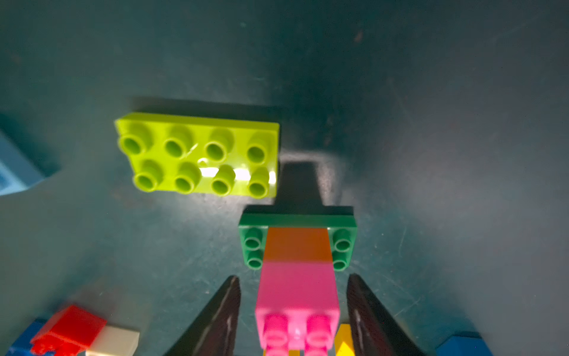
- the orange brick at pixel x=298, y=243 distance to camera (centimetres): 9.6
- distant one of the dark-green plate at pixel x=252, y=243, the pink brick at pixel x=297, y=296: dark-green plate
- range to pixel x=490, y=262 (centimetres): 13.3
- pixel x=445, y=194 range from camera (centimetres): 10.5
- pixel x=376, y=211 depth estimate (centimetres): 11.2
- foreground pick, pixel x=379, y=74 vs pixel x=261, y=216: pixel x=379, y=74
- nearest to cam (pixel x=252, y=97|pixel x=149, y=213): pixel x=252, y=97
